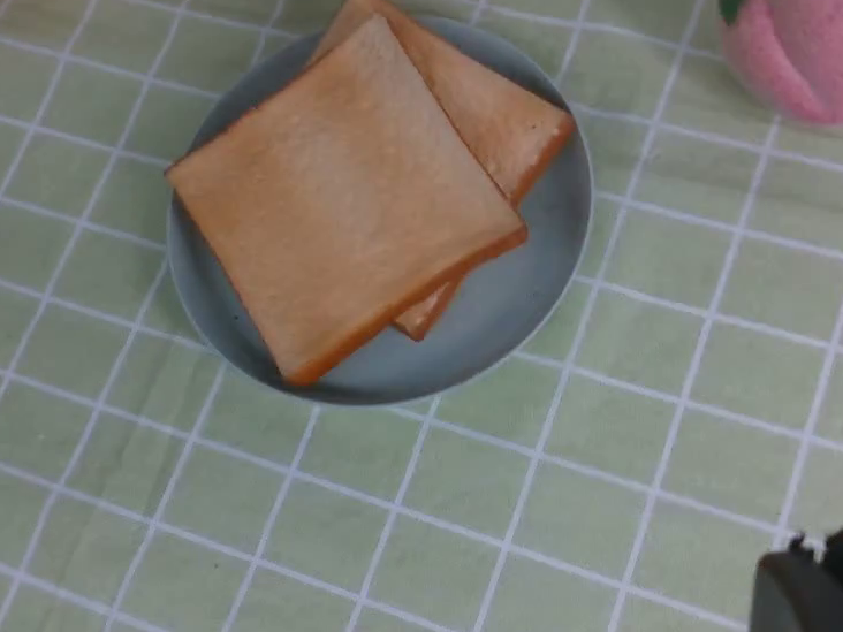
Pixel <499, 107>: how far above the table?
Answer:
~34mm
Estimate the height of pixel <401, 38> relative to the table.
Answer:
~37mm
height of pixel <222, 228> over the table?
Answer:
~33mm
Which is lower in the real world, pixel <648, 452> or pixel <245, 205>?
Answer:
pixel <648, 452>
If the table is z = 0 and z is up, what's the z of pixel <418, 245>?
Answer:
~38mm
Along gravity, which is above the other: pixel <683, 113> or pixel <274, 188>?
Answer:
pixel <274, 188>
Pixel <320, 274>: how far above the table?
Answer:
~34mm
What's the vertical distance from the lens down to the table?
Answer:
~411mm
